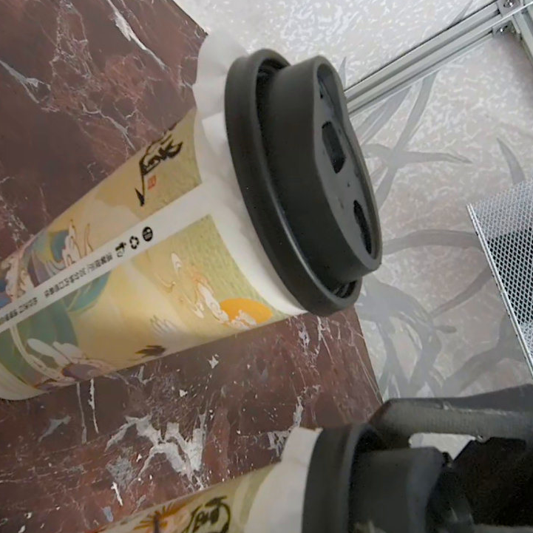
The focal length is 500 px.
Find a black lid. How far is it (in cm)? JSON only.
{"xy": [296, 155], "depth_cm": 14.3}
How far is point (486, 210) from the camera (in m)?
0.653
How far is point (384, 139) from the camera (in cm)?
85.4
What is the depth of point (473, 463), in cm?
18.8
